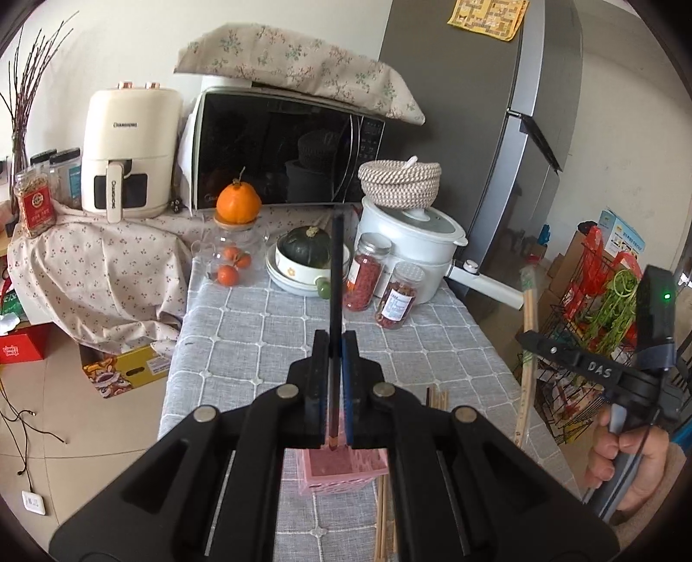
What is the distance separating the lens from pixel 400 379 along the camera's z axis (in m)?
0.390

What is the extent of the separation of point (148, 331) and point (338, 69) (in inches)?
28.28

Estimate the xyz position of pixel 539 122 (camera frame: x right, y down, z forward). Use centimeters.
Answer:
(54.5, -39.5, 46.0)

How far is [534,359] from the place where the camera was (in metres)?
0.192

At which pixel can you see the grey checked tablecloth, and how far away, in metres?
(260, 346), 0.386 metres

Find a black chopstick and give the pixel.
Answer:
[336,268]

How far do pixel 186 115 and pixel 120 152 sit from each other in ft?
0.613

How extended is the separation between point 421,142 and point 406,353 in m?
0.618

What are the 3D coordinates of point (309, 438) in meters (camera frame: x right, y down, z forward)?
(-0.007, 0.050, 0.068)

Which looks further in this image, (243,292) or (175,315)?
(175,315)

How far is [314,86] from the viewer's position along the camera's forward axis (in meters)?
0.442

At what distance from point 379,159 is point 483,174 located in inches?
11.20

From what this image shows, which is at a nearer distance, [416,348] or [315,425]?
[315,425]

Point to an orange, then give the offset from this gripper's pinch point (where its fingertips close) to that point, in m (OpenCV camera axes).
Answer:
[238,208], offset (-0.160, -0.142, 0.287)

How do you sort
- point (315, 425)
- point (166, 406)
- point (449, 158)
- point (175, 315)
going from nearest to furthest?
point (315, 425) < point (166, 406) < point (175, 315) < point (449, 158)

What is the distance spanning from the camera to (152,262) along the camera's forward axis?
454mm

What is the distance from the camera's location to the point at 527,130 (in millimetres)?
453

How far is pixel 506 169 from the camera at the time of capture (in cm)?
52.5

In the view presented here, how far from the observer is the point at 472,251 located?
651 mm

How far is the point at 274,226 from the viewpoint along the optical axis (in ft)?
1.998

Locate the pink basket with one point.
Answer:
(346, 471)
